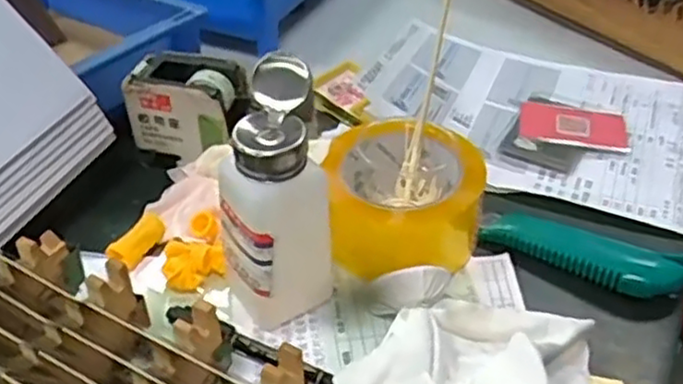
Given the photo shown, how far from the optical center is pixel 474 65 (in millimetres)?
648

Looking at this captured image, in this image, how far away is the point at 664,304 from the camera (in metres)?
0.44

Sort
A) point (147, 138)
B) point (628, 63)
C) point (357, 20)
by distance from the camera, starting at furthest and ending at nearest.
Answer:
point (357, 20), point (628, 63), point (147, 138)

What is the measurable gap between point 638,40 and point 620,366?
375 mm

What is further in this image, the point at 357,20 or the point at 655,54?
the point at 357,20

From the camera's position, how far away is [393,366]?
371 mm

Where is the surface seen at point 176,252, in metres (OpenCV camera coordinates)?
(-0.108, 0.039, 0.459)

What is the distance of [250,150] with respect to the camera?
1.192 ft

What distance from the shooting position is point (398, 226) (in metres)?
0.43

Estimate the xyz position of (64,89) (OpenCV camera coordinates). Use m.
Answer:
(-0.187, -0.069, 0.472)

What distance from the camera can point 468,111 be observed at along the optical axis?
1.930 ft

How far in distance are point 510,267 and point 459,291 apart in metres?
0.04

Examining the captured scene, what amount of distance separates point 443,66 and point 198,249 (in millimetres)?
297

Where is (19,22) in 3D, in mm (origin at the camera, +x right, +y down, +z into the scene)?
(-210, -111, 459)

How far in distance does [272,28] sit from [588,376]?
404mm

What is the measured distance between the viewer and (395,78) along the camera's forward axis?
0.58 meters

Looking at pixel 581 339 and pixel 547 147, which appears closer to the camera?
pixel 581 339

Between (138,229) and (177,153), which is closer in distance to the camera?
(138,229)

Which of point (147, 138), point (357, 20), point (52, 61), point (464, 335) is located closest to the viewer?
point (464, 335)

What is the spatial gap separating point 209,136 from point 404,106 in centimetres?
15.7

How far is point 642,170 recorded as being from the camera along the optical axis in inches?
21.25

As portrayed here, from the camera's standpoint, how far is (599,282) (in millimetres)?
452

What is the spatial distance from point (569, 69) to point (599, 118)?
0.287 feet
